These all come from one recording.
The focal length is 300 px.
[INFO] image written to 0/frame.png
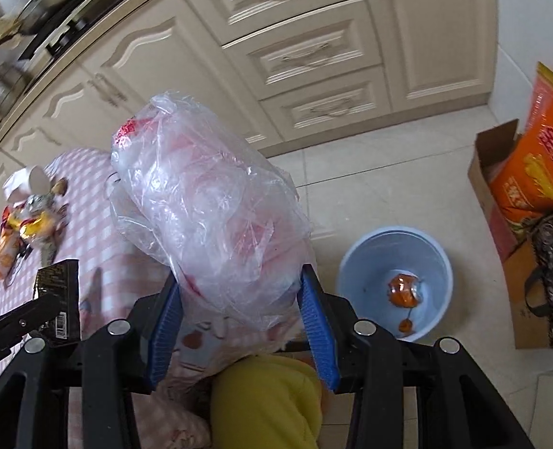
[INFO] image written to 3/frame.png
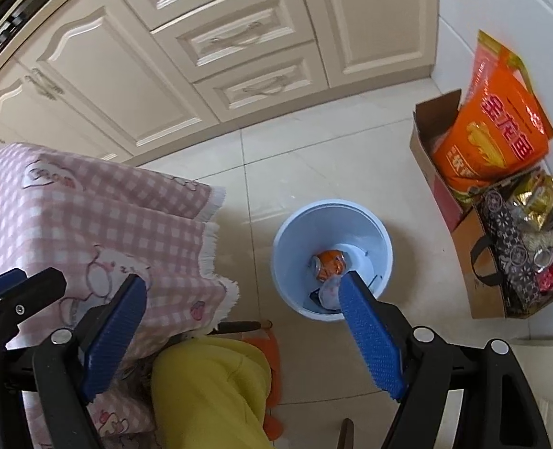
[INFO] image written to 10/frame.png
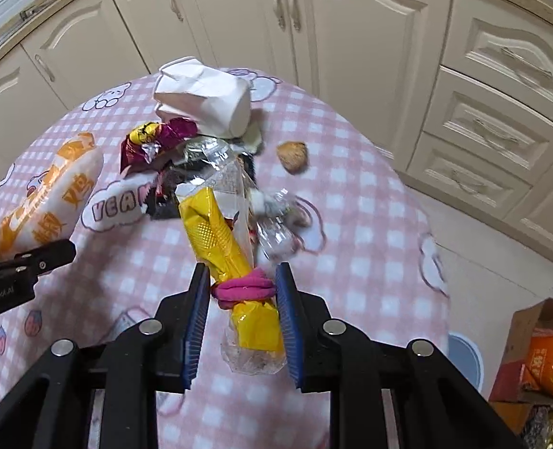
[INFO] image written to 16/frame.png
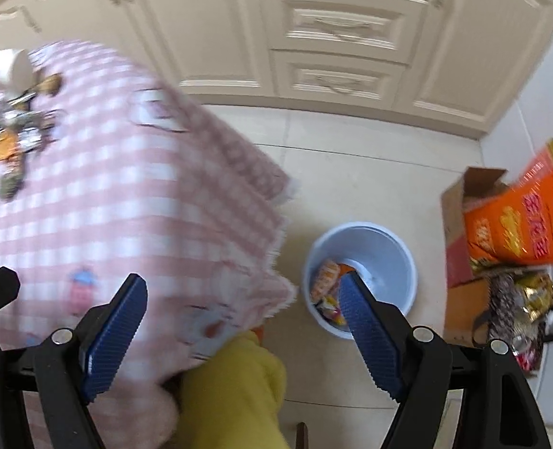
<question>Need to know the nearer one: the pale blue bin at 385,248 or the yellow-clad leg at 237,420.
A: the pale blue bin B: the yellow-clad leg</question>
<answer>B</answer>
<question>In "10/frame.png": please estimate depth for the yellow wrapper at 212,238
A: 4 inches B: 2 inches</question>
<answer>A</answer>
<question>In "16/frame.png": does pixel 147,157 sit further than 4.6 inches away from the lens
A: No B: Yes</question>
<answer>B</answer>
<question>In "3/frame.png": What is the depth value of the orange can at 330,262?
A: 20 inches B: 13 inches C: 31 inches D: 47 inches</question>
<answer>C</answer>
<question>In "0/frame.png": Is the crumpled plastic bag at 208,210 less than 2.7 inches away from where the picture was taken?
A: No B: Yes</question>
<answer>A</answer>
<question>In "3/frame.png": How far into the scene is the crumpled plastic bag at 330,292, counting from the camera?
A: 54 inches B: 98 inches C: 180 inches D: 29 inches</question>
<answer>D</answer>
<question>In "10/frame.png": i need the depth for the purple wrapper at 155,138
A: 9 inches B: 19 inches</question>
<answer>A</answer>
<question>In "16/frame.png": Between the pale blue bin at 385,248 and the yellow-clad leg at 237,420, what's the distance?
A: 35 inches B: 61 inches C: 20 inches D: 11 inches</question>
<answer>C</answer>
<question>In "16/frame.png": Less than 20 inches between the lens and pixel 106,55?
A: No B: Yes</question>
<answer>B</answer>
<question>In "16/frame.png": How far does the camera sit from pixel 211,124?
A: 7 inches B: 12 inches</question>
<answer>B</answer>
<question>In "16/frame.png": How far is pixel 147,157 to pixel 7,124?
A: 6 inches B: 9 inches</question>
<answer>A</answer>
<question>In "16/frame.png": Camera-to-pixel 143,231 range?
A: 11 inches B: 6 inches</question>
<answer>B</answer>
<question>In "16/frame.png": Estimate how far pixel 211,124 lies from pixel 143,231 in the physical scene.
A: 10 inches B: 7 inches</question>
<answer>B</answer>
